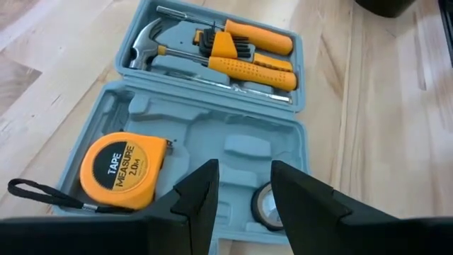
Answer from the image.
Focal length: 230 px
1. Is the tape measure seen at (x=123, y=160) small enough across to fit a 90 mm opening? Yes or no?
yes
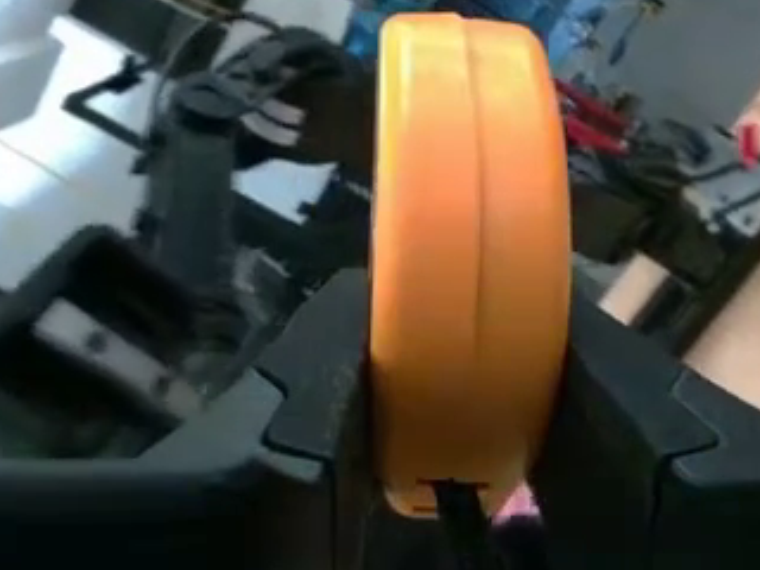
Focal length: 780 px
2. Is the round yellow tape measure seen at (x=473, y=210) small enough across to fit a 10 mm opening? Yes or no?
no
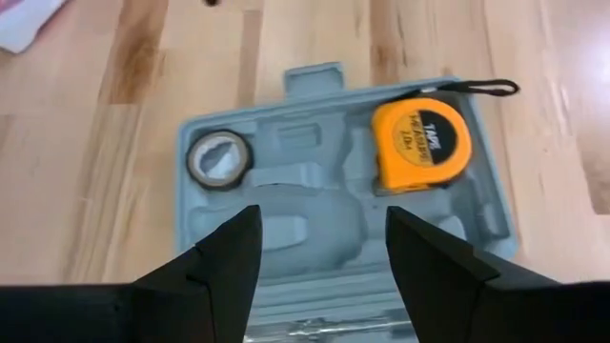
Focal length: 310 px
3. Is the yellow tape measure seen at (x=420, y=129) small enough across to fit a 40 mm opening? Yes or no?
no
